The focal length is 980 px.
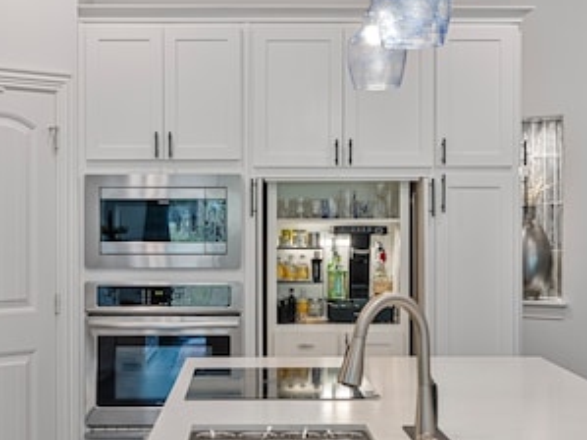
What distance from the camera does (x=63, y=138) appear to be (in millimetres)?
4445

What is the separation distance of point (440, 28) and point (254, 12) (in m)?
2.24

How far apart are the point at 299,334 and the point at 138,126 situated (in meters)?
1.25

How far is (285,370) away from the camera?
3.24m

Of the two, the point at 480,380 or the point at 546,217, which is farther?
the point at 546,217

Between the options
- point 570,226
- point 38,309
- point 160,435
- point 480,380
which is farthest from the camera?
point 570,226

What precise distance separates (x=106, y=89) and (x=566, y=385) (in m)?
2.58

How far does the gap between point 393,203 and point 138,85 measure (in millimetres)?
1365

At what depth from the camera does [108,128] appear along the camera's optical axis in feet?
15.0

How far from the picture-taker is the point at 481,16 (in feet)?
15.4

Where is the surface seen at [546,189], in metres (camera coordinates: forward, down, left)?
(5.64, -0.17, -1.44)

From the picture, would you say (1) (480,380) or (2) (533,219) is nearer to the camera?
(1) (480,380)

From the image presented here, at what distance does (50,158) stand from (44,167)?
0.05 m

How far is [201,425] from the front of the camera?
2351 millimetres

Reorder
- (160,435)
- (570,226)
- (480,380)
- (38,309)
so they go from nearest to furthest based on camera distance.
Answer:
(160,435) → (480,380) → (38,309) → (570,226)

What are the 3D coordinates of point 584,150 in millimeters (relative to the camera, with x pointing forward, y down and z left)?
(5573, -391, -1631)

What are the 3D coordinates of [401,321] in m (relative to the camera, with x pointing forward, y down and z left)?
(4.73, 0.49, -0.52)

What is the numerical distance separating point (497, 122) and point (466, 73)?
10.9 inches

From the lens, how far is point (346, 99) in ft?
15.3

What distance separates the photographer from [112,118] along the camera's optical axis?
15.0ft

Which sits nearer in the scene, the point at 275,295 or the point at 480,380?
the point at 480,380

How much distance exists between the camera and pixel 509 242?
4.69 meters

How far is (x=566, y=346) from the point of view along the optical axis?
555 cm
